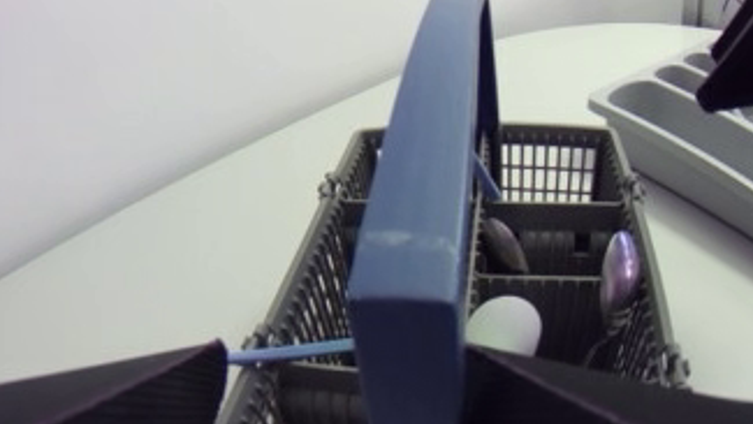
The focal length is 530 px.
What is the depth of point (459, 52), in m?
0.113
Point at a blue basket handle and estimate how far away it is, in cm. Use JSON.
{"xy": [411, 276], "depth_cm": 7.4}
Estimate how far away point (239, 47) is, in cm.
54.1
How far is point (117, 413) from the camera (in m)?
0.062
